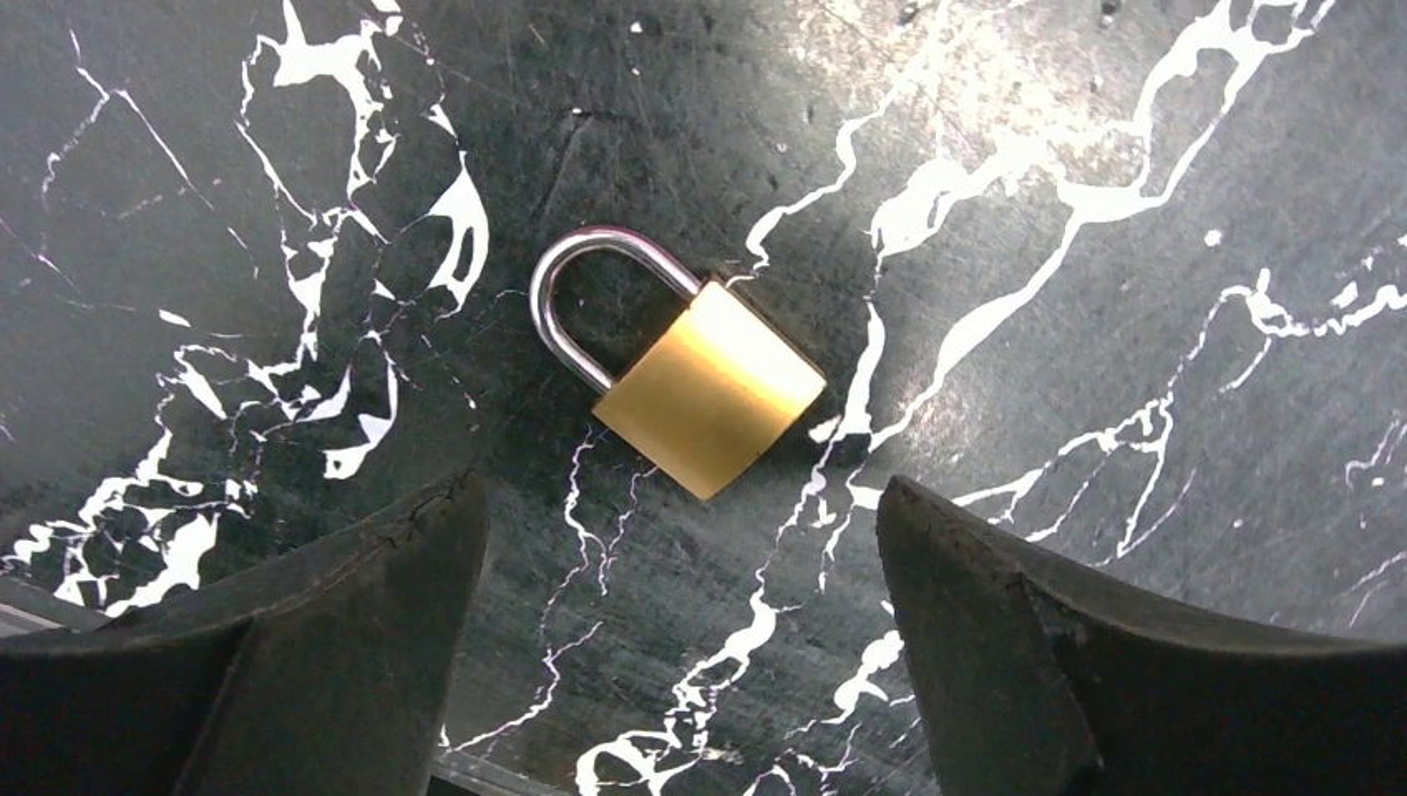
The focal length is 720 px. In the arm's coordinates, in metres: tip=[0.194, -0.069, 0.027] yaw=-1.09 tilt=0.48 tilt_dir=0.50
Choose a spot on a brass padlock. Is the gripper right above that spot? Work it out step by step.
Brass padlock: at (720, 385)
Where the gripper would land: (679, 490)
Offset right in the picture ~ 0.008 m
Offset up in the picture ~ 0.025 m
Picture right, in the arm's axes = (cos(yaw), sin(yaw)) = (cos(-1.09), sin(-1.09)) = (0.462, -0.887)
Picture up, in the arm's axes = (-sin(yaw), cos(yaw)) = (0.887, 0.462)
Move = offset right * picture right + offset up * picture up = 0.008 * (0.462, -0.887) + 0.025 * (0.887, 0.462) = (0.026, 0.004) m
Goal = tip + move = (0.194, -0.069) + (0.026, 0.004) = (0.220, -0.065) m
Length of the move = sqrt(0.026**2 + 0.004**2) = 0.026 m
Lined up (within 0.02 m)? 0.026 >= 0.02, so no
